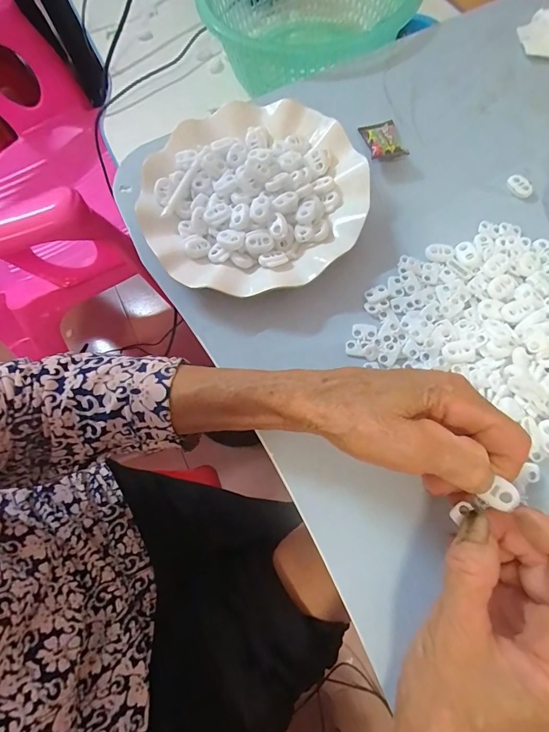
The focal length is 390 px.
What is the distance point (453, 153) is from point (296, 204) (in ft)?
0.525

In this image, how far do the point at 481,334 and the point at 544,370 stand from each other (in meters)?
0.045

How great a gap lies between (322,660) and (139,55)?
75.6cm

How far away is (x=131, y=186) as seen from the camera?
1.161 feet

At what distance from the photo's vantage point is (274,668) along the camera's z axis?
0.331 m

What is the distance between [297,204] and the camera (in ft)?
1.007

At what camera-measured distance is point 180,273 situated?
298 mm

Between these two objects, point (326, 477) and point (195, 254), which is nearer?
point (326, 477)

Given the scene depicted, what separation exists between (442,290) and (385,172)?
12.1cm

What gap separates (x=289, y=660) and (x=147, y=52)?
744 millimetres

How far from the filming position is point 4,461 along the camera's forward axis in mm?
264

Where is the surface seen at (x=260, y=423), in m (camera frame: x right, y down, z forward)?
(-0.008, 0.035, 0.240)

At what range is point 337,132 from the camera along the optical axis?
327 mm

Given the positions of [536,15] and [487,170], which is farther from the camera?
[536,15]

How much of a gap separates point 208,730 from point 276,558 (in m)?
0.139

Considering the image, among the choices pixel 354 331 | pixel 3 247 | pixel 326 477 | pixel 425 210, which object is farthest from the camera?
pixel 3 247

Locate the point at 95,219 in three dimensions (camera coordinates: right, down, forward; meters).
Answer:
(-0.243, -0.199, 0.531)

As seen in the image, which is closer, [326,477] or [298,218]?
[326,477]

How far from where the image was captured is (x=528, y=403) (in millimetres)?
259

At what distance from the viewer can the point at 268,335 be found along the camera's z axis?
299 mm

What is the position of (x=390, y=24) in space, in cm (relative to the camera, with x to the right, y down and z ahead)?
(11.8, -34.5, 39.7)

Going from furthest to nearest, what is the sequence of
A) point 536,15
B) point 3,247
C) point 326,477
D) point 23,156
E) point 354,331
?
point 23,156, point 3,247, point 536,15, point 354,331, point 326,477

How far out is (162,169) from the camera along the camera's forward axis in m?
0.328
